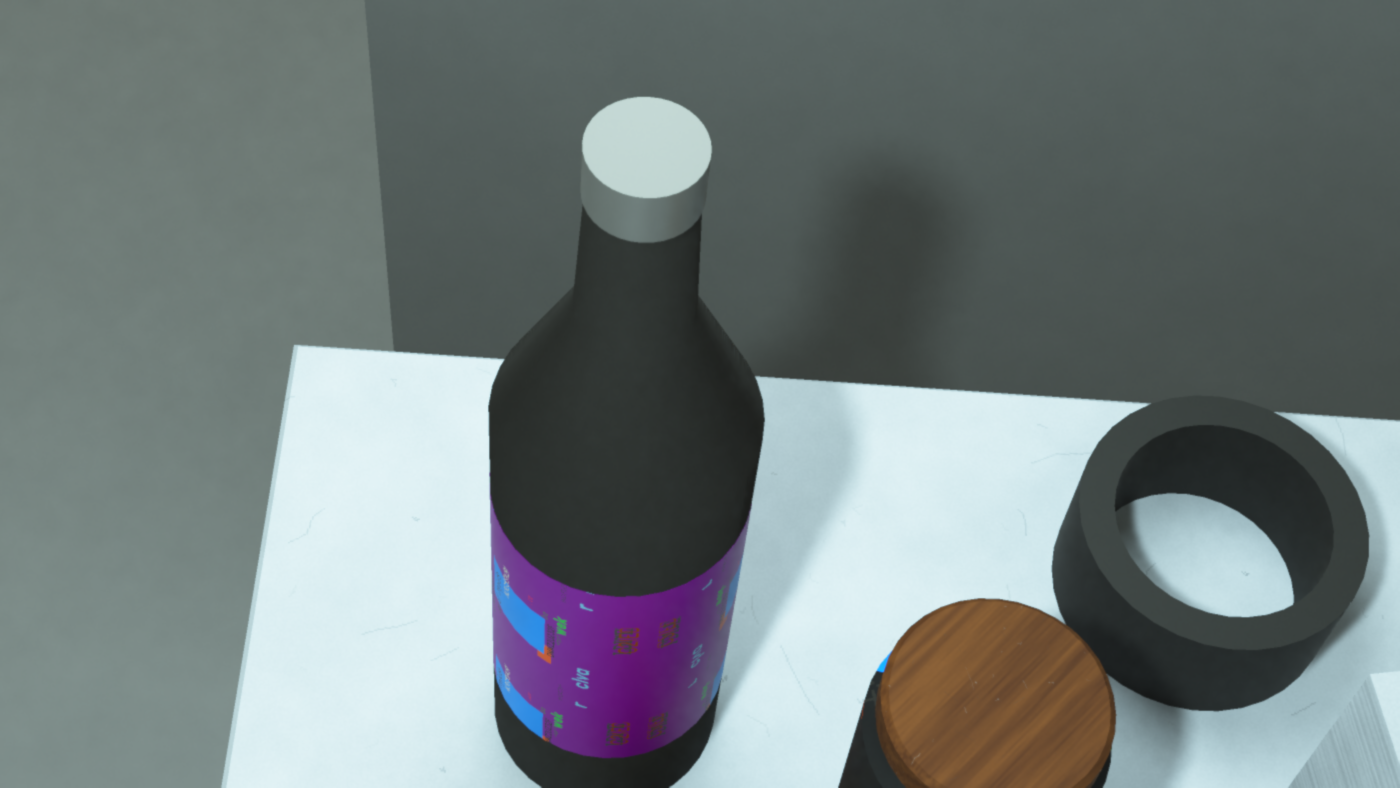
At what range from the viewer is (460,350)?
1.315 meters

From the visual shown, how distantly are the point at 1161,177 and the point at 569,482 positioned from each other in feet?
2.111

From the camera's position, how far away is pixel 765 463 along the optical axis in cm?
82.9

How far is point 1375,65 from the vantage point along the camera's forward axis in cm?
108.0

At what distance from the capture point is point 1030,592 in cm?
80.7

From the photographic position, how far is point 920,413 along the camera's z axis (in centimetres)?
84.5

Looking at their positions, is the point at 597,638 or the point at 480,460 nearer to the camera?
the point at 597,638

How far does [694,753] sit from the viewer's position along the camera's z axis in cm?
75.2

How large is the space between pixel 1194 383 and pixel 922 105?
300 mm

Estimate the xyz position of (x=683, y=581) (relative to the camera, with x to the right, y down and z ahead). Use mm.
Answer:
(-5, 52, 627)

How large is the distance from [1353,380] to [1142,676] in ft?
1.920

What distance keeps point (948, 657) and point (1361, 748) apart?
11.8 centimetres

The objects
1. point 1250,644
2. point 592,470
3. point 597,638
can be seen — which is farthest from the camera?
point 1250,644

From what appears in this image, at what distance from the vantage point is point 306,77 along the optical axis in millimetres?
2069

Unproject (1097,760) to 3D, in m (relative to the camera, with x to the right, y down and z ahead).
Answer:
(0.108, 0.100, 0.612)

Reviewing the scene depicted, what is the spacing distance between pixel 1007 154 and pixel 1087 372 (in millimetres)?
209

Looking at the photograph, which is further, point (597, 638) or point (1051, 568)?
point (1051, 568)

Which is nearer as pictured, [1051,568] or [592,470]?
[592,470]

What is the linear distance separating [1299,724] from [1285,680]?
0.057 ft

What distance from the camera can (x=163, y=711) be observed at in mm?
1719

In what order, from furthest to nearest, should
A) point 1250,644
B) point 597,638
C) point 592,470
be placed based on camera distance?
point 1250,644, point 597,638, point 592,470

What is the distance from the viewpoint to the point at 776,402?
2.768ft

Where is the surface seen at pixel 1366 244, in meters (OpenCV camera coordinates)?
(0.355, -0.080, 1.198)
